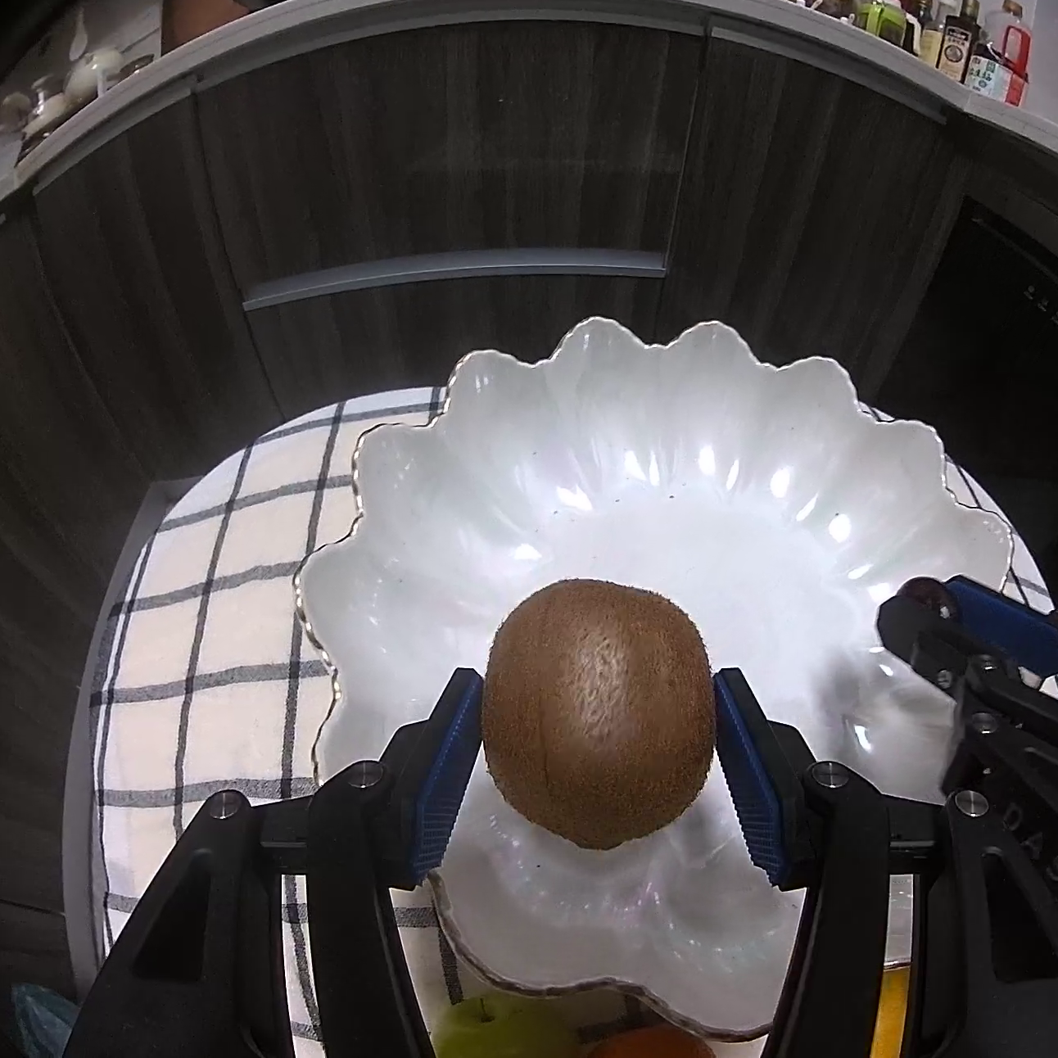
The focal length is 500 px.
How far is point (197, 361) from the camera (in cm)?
55.7
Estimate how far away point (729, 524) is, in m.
0.250
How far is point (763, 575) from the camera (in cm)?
23.6
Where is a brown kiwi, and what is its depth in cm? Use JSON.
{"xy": [598, 706], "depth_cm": 9.5}
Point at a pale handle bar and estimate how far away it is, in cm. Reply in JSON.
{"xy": [459, 265], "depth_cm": 55.3}
